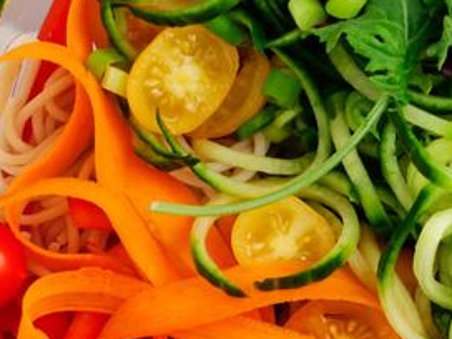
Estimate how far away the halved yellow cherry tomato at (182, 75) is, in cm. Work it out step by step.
Edges: (126, 81), (235, 81)
True size ≈ 2.5 cm
Size in the image = 235 − 126 = 109 px
Focal length ≈ 2930 px
Depth = focal length × true size ÷ size in the image = 2930 × 2.5 ÷ 109 = 67.2 cm
